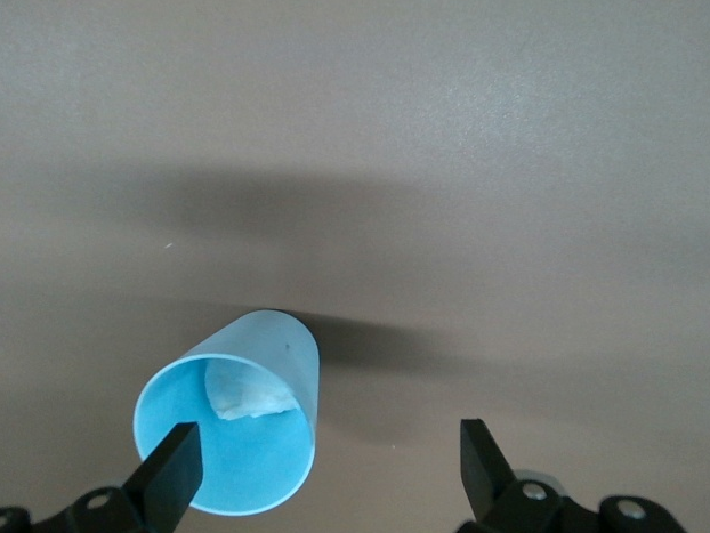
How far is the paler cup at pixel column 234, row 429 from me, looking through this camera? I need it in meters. 0.238 meters
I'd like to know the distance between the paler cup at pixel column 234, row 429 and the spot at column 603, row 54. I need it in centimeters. 26.6 centimeters
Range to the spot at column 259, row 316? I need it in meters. 0.242 meters
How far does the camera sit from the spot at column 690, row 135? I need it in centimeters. 21.5 centimeters
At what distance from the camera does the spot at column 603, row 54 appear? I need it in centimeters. 20.9 centimeters
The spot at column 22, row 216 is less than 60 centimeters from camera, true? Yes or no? yes
